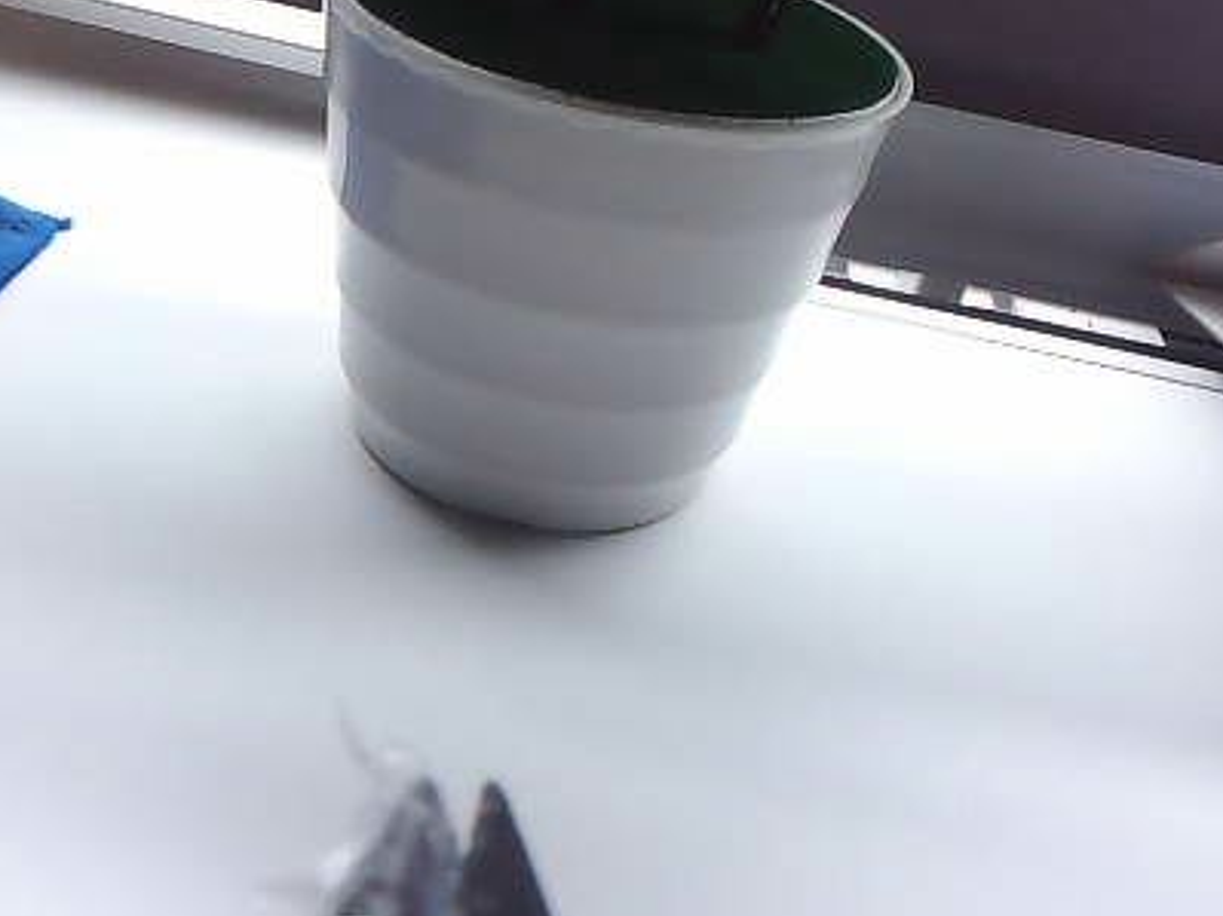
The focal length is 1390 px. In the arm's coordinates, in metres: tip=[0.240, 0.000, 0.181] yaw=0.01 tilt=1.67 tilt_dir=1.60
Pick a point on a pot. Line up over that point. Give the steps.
Pot: pixel (577, 277)
Where the gripper would land: below the picture
Error right in the picture: about 0.013 m
Error up in the picture: about 0.236 m
Picture right, in the arm's axes = (cos(yaw), sin(yaw)) = (cos(0.01), sin(0.01)) = (1.000, 0.010)
Picture up, in the arm's axes = (-sin(yaw), cos(yaw)) = (-0.010, 1.000)
Move = error right * picture right + error up * picture up = 0.013 * (1.000, 0.010) + 0.236 * (-0.010, 1.000) = (0.011, 0.236) m
New position = tip + move = (0.240, 0.000) + (0.011, 0.236) = (0.251, 0.236) m
Length of the move = sqrt(0.011^2 + 0.236^2) = 0.236 m
Already lined up (within 0.02 m)? 0.236 >= 0.02, so no
